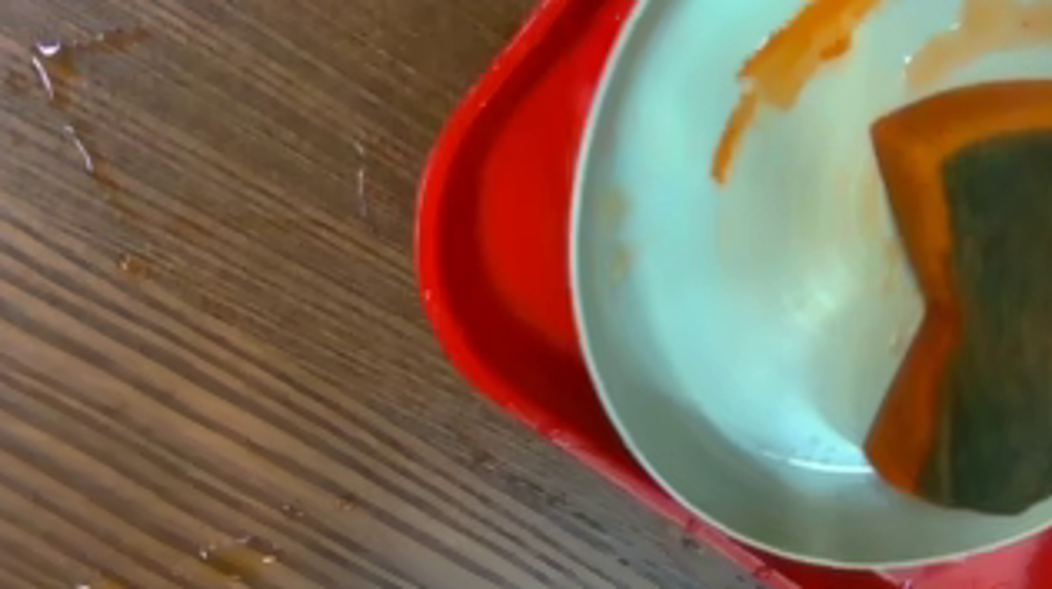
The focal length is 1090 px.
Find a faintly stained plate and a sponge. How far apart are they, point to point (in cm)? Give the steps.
Faintly stained plate: at (747, 301), depth: about 24.5 cm
Sponge: at (1013, 161), depth: about 21.3 cm
Difference across the image: about 5.5 cm
Depth difference = 24.5 - 21.3 = 3.2 cm
Total distance = sqrt(difference across the image^2 + depth difference^2) = sqrt(5.5^2 + 3.2^2) = 6.4 cm
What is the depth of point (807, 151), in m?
0.23
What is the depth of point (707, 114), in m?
0.23
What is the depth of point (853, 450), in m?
0.27
